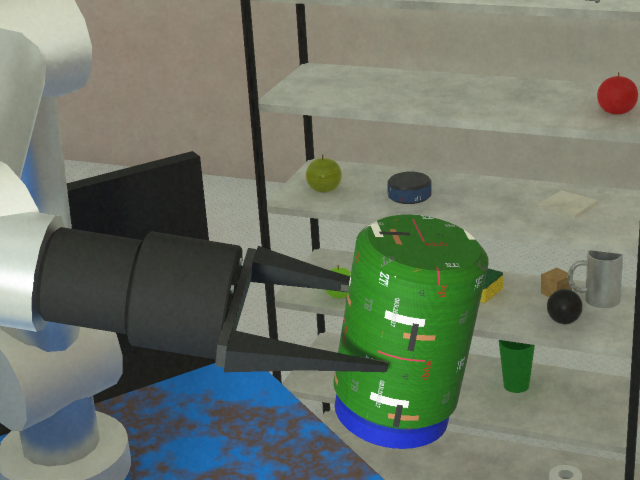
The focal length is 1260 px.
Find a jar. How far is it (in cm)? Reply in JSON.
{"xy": [408, 328], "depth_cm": 72.5}
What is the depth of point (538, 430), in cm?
244.4
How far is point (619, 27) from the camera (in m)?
3.54
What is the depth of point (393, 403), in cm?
75.0
